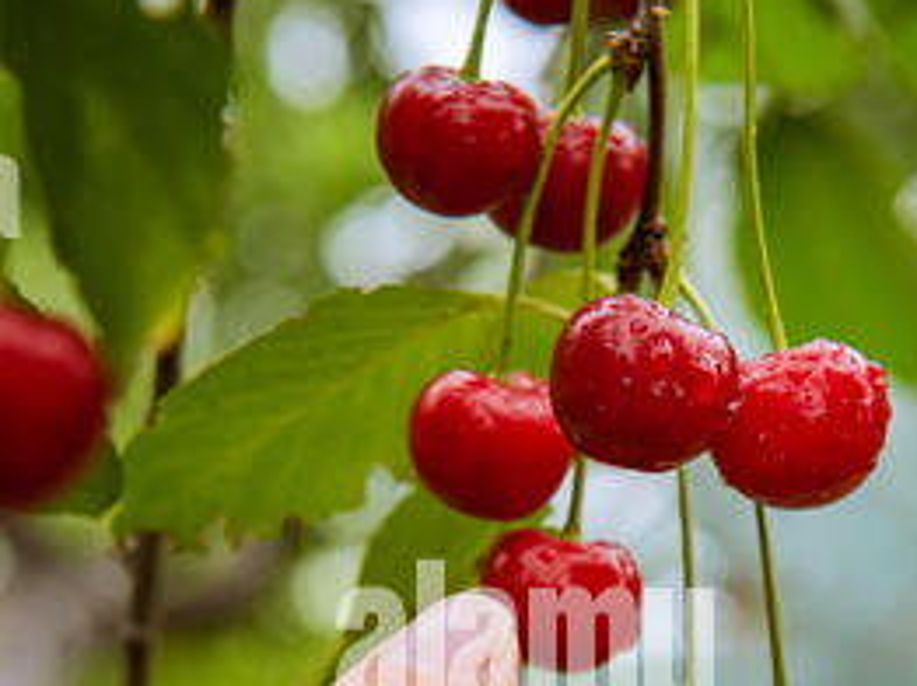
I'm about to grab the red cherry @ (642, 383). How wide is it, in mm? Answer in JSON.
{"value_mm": 18}

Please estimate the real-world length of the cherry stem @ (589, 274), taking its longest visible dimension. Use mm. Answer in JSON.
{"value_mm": 51}

